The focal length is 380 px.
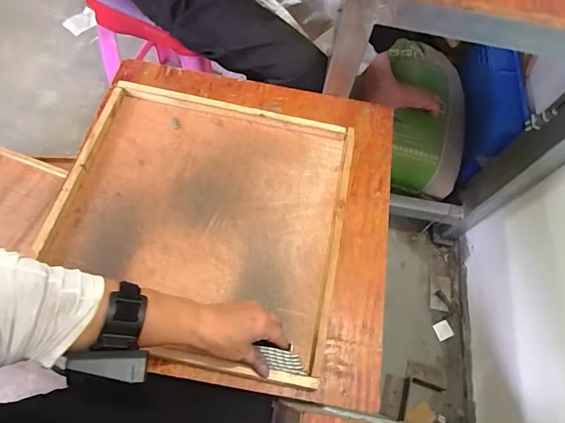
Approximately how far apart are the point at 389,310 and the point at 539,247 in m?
0.413

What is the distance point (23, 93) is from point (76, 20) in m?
0.333

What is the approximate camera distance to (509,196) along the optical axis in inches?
35.61

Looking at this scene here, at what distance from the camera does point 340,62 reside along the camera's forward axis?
62.9cm

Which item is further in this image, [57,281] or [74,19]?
[74,19]

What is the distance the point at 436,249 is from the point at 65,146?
119.0 cm

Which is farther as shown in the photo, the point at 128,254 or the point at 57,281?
the point at 128,254

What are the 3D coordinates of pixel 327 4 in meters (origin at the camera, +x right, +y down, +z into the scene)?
(0.107, -0.499, 0.922)

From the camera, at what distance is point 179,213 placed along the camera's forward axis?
56.7cm

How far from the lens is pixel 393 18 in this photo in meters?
0.537

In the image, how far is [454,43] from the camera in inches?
46.63

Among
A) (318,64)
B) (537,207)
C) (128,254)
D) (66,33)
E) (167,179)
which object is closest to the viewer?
(128,254)

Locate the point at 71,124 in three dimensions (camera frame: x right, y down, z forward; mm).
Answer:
(-679, -279, 1230)

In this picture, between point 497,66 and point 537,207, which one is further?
point 497,66

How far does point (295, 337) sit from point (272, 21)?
0.546 metres

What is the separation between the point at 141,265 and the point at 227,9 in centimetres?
46.8

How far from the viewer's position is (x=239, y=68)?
0.740 m

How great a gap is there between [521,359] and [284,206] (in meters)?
0.645

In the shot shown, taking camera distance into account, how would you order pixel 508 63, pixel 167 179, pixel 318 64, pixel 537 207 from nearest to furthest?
pixel 167 179, pixel 318 64, pixel 537 207, pixel 508 63

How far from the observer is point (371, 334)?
1.708 feet

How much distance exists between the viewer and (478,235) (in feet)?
3.419

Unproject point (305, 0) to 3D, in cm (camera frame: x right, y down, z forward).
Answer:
(5.4, -49.8, 90.2)

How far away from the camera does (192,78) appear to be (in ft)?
2.250
